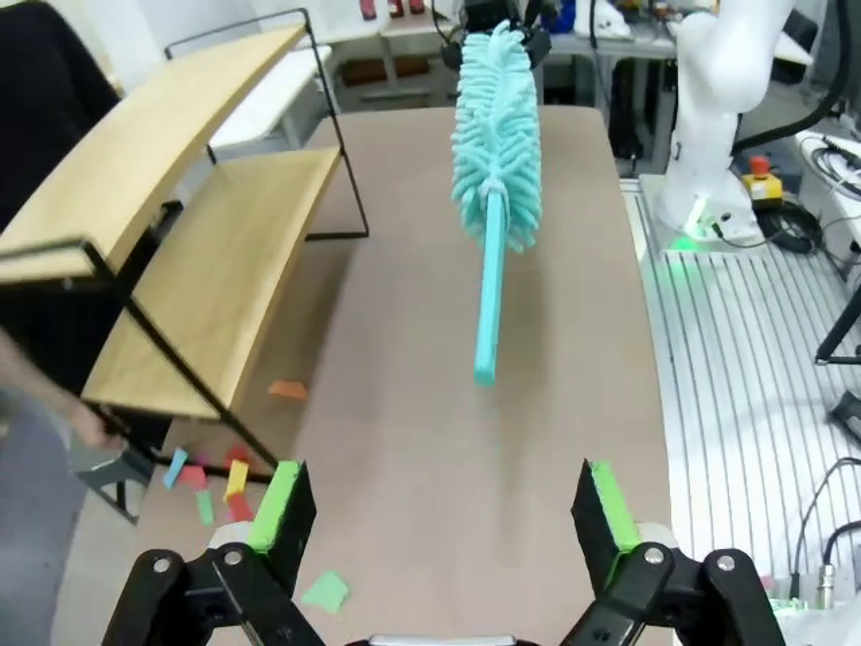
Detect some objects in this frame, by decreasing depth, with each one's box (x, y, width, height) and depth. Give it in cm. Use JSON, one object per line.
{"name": "orange paper piece", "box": [269, 381, 39, 20], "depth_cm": 57.6}
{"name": "red paper piece", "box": [226, 444, 26, 24], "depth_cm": 53.3}
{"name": "blue paper piece", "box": [163, 448, 25, 42], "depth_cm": 51.9}
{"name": "red paper piece", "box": [179, 466, 28, 25], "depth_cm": 51.6}
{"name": "yellow paper piece", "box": [223, 460, 26, 41], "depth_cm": 50.4}
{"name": "green paper piece", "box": [196, 490, 18, 36], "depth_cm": 50.0}
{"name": "red paper piece", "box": [227, 494, 27, 28], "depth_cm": 48.9}
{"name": "green paper piece", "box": [301, 571, 49, 43], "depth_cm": 42.4}

